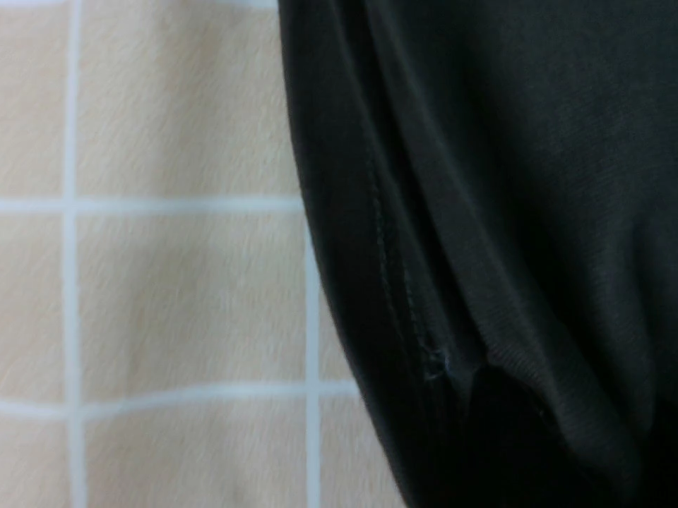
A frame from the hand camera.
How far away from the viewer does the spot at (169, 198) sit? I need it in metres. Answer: 0.117 m
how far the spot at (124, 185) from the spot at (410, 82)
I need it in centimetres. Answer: 5.6 cm
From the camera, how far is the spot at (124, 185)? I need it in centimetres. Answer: 11.6 cm
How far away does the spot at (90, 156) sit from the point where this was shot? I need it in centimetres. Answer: 11.5 cm
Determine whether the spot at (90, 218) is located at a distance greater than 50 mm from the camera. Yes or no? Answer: yes
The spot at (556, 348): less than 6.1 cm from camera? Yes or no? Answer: no
